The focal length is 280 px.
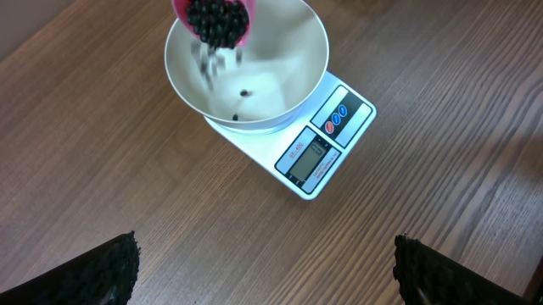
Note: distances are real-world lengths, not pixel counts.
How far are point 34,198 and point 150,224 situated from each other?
6.15 inches

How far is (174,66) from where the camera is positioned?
0.943ft

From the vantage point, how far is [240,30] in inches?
9.77

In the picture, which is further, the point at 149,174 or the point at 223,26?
the point at 149,174

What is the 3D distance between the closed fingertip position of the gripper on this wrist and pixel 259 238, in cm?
24.4

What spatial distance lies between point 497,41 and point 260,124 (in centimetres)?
38.7

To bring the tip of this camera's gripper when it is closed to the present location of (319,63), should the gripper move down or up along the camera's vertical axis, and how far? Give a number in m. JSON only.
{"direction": "up", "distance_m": 0.127}

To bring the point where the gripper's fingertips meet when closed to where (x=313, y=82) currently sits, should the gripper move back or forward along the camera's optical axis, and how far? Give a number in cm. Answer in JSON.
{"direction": "forward", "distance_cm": 19.3}

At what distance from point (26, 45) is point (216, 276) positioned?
0.436 metres

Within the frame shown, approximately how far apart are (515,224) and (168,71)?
438mm

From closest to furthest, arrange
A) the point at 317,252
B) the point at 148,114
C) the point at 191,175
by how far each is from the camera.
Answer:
the point at 317,252, the point at 191,175, the point at 148,114

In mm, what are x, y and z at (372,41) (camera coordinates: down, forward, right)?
(-163, 400, 147)

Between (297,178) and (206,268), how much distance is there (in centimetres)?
15.0

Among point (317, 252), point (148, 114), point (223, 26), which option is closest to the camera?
point (223, 26)

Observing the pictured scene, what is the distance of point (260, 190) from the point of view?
1.131 ft

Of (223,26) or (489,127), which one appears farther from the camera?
(489,127)

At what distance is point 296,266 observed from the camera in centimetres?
32.1

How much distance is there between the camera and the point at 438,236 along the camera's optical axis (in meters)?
0.329

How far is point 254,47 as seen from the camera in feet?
1.148

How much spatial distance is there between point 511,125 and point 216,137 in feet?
1.291

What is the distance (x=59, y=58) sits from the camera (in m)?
0.399

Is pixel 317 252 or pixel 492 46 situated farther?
pixel 492 46

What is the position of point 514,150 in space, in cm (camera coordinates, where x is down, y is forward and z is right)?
(-0.4, 35.6, 31.7)

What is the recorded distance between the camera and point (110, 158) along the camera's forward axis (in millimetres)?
358

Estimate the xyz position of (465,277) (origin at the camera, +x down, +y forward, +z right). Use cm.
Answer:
(3.0, 6.6, 4.7)

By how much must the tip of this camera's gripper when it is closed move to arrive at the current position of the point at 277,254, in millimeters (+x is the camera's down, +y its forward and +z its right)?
(86, 229, 8)

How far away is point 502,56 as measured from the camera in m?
0.391
